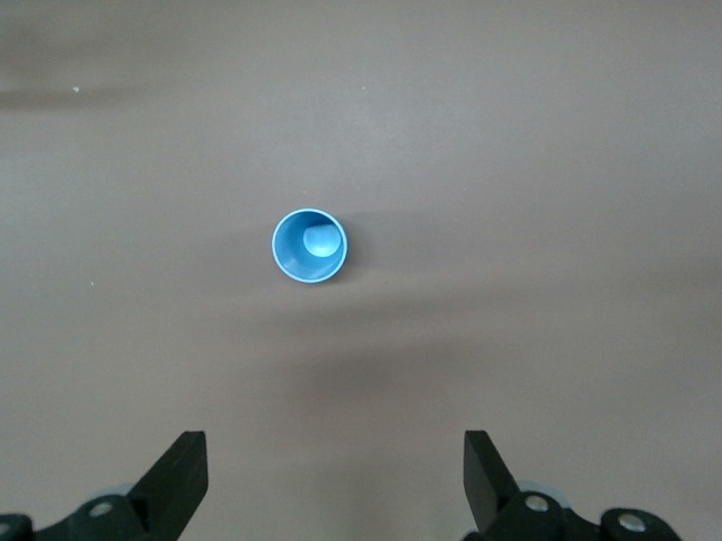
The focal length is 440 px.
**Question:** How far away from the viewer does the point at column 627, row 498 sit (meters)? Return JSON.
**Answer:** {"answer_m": 0.619}

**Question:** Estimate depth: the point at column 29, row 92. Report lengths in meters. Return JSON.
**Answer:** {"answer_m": 0.542}

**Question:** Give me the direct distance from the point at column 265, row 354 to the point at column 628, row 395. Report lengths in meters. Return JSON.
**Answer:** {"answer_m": 0.499}

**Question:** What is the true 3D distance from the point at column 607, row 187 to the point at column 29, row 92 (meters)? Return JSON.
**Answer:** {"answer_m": 0.733}

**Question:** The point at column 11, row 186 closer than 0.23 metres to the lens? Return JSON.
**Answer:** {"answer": false}

